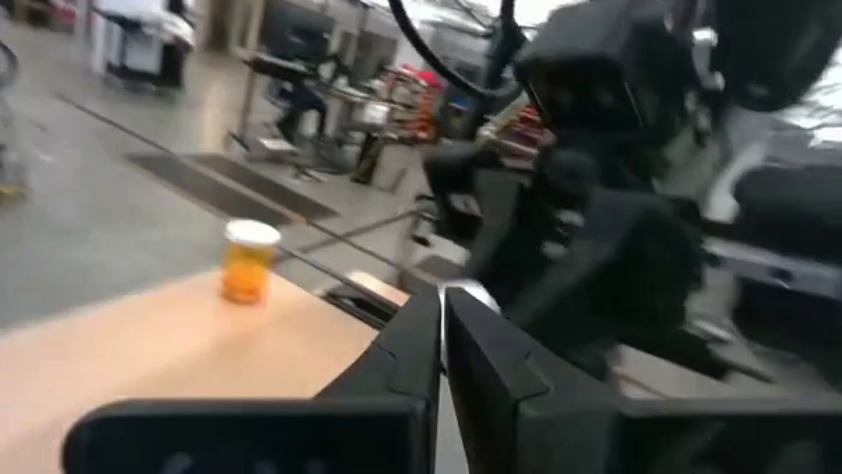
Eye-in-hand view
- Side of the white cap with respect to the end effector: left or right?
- The white cap? left.
